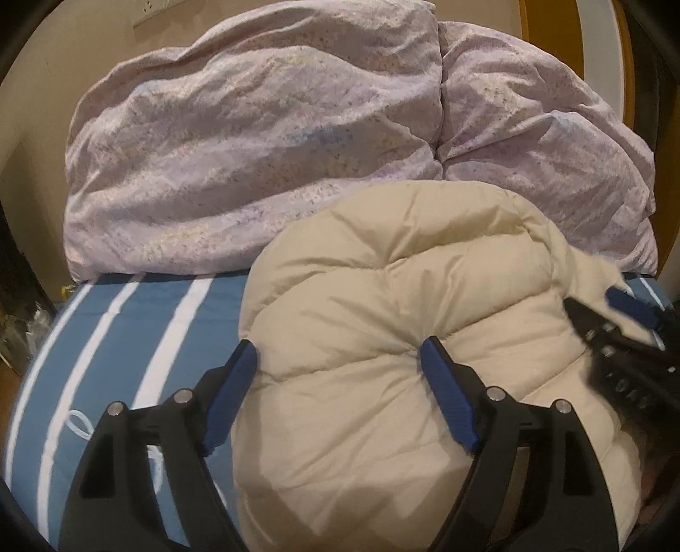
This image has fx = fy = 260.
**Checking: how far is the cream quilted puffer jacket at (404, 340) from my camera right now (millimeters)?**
112 mm

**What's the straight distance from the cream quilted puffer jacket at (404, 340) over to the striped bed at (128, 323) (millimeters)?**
303 mm

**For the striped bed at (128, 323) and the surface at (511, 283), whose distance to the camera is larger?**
The striped bed at (128, 323)

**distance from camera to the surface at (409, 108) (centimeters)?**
23.2 cm

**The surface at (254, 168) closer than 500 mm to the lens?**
Yes

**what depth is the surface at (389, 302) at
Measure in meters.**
0.115 m

